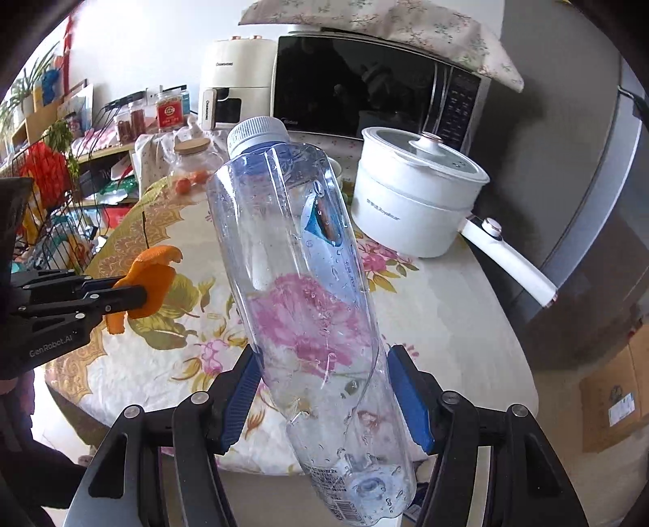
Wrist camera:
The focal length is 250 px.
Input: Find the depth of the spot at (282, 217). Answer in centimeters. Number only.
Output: 9.0
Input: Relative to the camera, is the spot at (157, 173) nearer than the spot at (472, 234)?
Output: No.
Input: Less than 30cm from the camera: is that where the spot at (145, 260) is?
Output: Yes.
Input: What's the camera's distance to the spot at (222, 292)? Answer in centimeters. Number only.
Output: 32.8
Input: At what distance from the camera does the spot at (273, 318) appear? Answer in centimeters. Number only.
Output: 9.3
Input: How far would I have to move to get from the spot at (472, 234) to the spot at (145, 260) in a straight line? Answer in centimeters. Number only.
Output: 43.3
